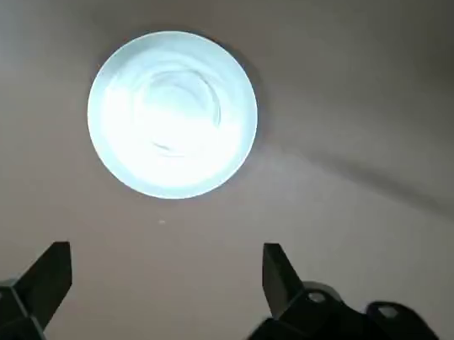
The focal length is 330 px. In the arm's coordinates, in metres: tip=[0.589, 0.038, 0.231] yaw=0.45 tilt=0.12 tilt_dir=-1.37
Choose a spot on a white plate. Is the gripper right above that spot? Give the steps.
White plate: pixel (172, 108)
Where the gripper would land: (187, 139)
Error right in the picture ≈ -0.017 m
Error up in the picture ≈ 0.036 m
Picture right, in the arm's axes = (cos(yaw), sin(yaw)) = (cos(0.45), sin(0.45)) = (0.900, 0.435)
Picture up, in the arm's axes = (-sin(yaw), cos(yaw)) = (-0.435, 0.900)
Move = error right * picture right + error up * picture up = -0.017 * (0.900, 0.435) + 0.036 * (-0.435, 0.900) = (-0.031, 0.025) m
Target = tip + move = (0.589, 0.038) + (-0.031, 0.025) = (0.558, 0.063) m
Distance to move = sqrt((-0.031)^2 + 0.025^2) = 0.040 m
Lined up (within 0.02 m)? 0.040 >= 0.02, so no
